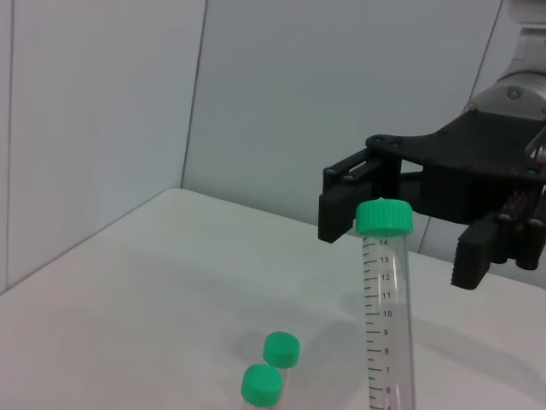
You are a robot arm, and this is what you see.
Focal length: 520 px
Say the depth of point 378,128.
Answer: 728 mm
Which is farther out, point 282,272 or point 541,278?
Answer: point 541,278
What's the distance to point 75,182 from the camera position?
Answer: 534 mm
